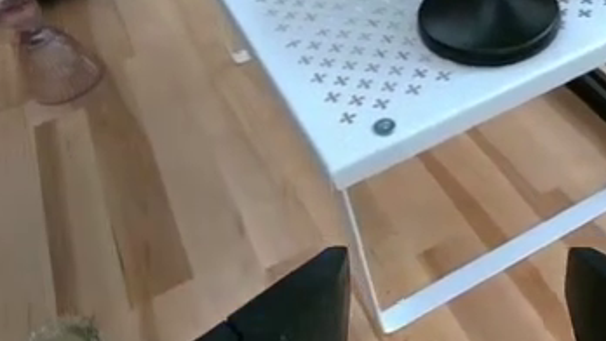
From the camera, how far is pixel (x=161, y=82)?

about 21.9 inches

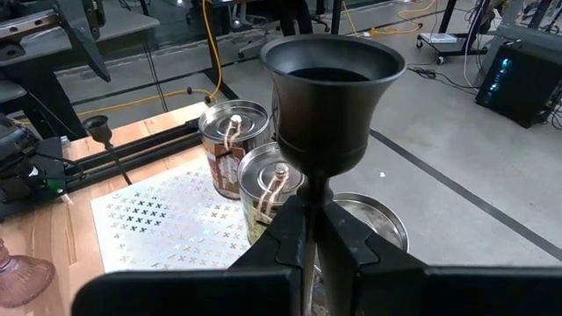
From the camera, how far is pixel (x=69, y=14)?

about 10.1 inches

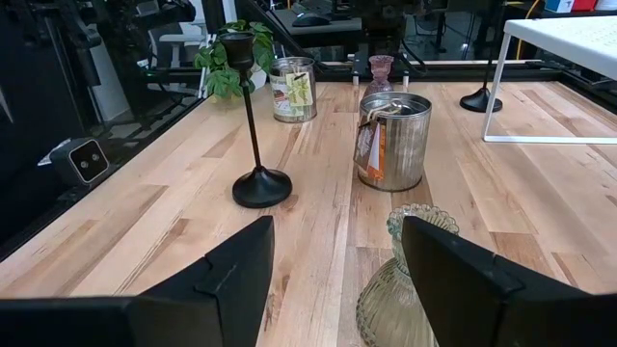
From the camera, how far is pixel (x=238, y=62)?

about 10.7 inches

